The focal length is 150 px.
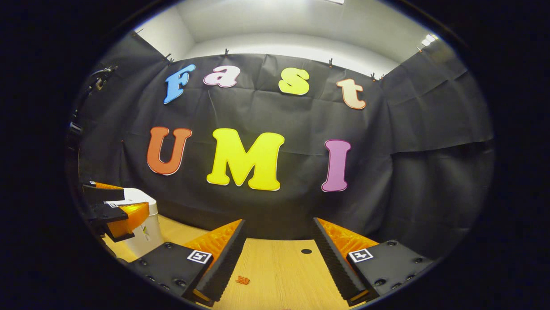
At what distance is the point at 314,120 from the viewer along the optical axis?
2.384 ft

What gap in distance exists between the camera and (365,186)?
2.233ft

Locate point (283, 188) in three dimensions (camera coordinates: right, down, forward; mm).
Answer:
(43, 186, 670)

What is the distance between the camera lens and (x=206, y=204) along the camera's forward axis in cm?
63.6

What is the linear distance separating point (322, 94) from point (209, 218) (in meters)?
1.020

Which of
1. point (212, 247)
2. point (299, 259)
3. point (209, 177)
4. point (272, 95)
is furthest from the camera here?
point (272, 95)

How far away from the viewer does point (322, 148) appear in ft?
2.296

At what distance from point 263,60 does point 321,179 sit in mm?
916

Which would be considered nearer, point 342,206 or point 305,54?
point 342,206

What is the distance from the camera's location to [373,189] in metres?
0.669

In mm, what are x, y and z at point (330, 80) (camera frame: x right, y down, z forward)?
(363, -566, 775)

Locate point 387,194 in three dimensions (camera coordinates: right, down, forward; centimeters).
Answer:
(70.4, 27.9, 65.6)

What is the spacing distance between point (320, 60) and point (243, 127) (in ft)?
2.643

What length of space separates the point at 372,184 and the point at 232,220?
2.663 feet

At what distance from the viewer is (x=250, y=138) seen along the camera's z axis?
68.9cm

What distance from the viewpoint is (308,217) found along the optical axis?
667mm

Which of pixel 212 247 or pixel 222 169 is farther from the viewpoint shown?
pixel 222 169

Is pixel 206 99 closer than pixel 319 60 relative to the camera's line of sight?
Yes

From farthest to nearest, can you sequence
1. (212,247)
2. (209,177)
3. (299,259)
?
1. (209,177)
2. (299,259)
3. (212,247)

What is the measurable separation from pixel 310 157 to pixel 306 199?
0.244m

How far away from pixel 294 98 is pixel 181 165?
2.472ft

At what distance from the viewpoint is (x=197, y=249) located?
0.071 m

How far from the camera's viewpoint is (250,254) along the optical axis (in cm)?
50.0
